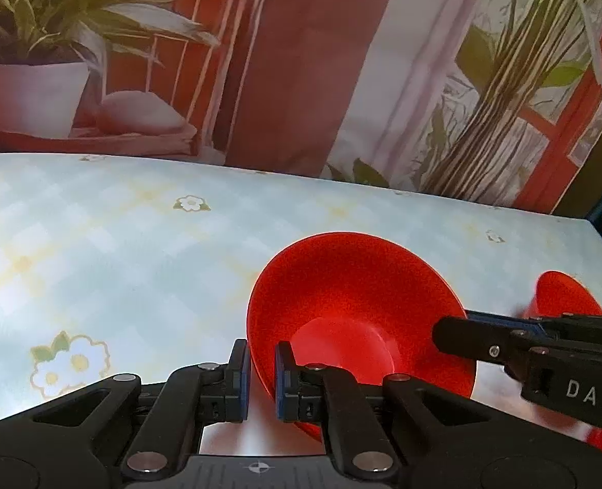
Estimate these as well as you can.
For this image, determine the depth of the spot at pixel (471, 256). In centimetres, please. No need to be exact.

34cm

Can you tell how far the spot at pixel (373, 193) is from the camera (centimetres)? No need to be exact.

37cm

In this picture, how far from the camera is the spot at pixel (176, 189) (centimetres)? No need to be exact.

29cm

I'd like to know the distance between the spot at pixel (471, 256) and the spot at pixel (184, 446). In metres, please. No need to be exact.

0.33m

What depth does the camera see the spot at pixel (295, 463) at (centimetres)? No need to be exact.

6cm

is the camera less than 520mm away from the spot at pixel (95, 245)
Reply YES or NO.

YES

